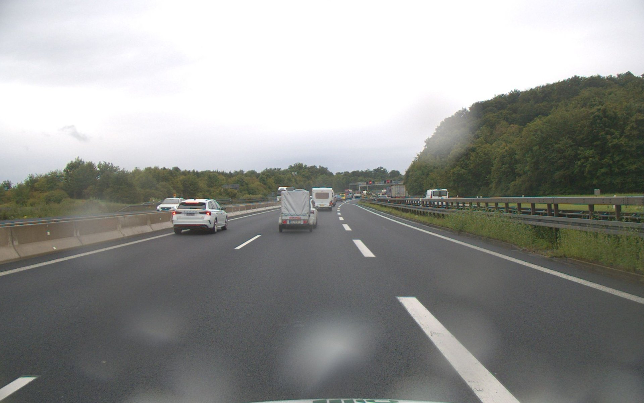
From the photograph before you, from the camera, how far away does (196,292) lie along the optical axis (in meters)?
8.86

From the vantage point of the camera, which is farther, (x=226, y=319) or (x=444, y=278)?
(x=444, y=278)

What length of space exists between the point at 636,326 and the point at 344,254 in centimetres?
920

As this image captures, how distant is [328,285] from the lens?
967 centimetres

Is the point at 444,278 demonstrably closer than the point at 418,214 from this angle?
Yes

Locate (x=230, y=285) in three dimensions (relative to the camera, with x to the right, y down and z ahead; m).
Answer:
(-1.71, 1.47, 9.63)

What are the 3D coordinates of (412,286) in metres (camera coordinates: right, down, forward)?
(1.49, 1.48, 9.51)

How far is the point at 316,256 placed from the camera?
1459 centimetres

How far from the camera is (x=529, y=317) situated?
7.06 metres

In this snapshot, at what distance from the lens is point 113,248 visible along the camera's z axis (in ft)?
54.8

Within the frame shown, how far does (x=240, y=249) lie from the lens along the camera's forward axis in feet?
53.5

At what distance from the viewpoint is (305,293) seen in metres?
8.77

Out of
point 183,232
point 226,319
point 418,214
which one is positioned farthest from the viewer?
point 418,214

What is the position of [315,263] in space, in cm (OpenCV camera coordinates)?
(-28, 146, 1275)

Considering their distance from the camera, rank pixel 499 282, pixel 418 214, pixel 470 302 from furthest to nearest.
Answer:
pixel 418 214, pixel 499 282, pixel 470 302

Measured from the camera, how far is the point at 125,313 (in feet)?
23.6

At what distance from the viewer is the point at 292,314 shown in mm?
7201

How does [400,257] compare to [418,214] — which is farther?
[418,214]

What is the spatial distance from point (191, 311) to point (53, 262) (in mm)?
7306

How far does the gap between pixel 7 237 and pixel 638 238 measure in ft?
47.6

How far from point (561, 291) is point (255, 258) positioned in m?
7.50

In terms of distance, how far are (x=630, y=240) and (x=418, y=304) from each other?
247 inches

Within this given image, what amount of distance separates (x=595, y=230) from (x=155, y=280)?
1051 centimetres
